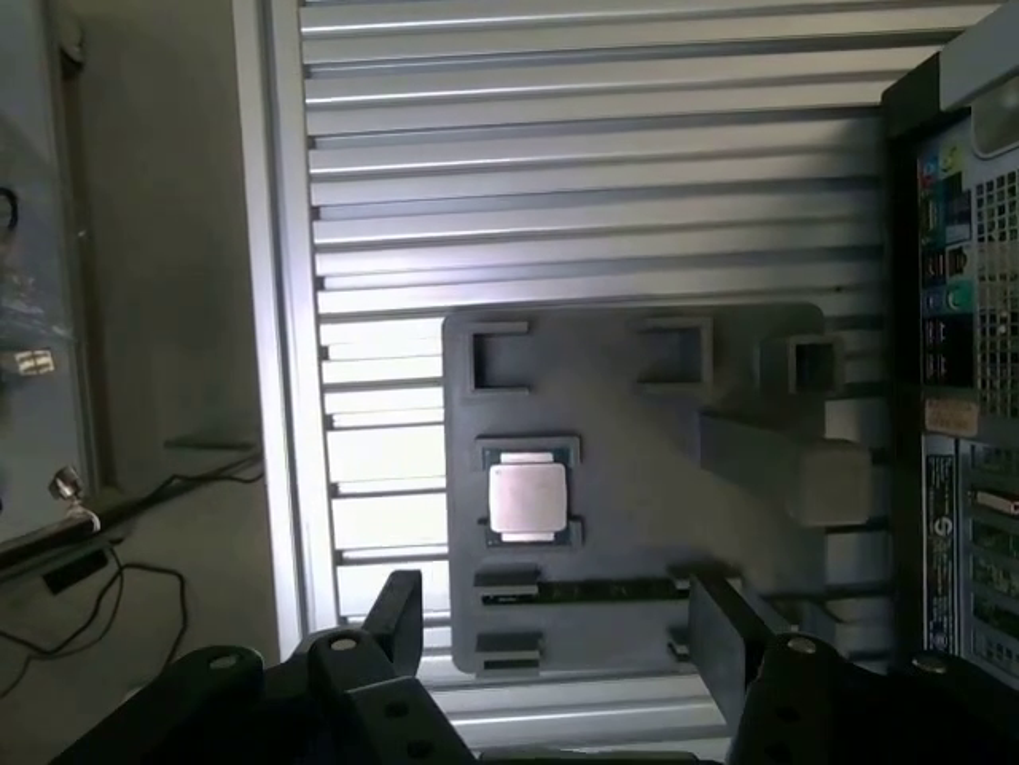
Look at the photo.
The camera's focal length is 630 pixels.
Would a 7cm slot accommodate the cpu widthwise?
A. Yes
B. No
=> A. Yes
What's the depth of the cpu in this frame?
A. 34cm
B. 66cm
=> A. 34cm
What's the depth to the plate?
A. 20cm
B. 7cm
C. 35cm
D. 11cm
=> C. 35cm
